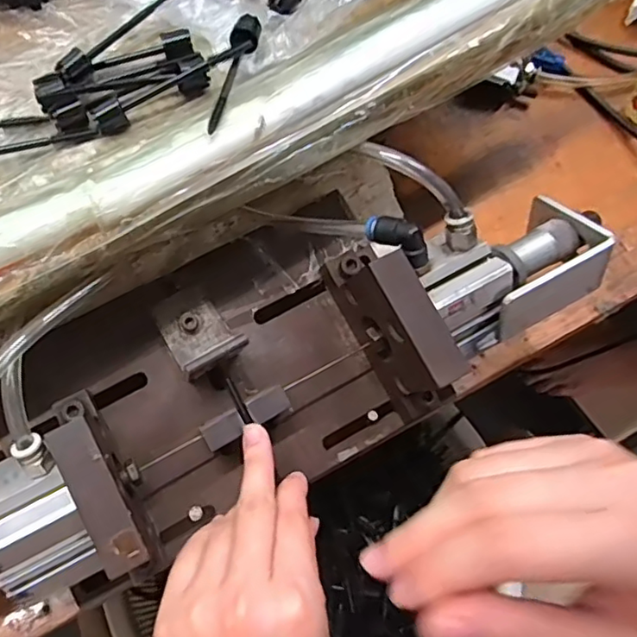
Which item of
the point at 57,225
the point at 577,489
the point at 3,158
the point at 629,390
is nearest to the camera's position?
the point at 577,489

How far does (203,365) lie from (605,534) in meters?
0.181

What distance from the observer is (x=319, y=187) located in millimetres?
393

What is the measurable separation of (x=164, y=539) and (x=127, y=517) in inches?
3.06

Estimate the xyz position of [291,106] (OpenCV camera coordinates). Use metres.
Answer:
(-0.015, -0.104, 0.287)

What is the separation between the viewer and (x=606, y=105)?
20.03 inches

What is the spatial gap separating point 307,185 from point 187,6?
0.129m

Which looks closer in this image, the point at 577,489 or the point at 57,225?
the point at 577,489

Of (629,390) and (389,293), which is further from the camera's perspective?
(629,390)

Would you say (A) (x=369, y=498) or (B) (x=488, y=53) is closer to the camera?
(B) (x=488, y=53)

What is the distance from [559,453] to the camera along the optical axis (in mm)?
219

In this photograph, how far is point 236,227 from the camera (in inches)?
14.57

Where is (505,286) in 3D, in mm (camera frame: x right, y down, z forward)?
(95, -17, 324)

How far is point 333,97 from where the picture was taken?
0.976 feet

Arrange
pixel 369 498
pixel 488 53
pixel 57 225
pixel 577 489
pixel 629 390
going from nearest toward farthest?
pixel 577 489, pixel 57 225, pixel 488 53, pixel 369 498, pixel 629 390

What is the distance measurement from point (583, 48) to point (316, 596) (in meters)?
0.508

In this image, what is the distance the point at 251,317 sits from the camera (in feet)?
1.144

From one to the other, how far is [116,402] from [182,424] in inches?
1.56

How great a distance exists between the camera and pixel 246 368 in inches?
13.44

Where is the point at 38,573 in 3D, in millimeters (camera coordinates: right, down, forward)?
(-134, 122, 261)

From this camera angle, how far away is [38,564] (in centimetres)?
25.7

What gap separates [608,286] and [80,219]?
1.189 feet

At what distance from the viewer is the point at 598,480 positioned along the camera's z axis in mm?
199
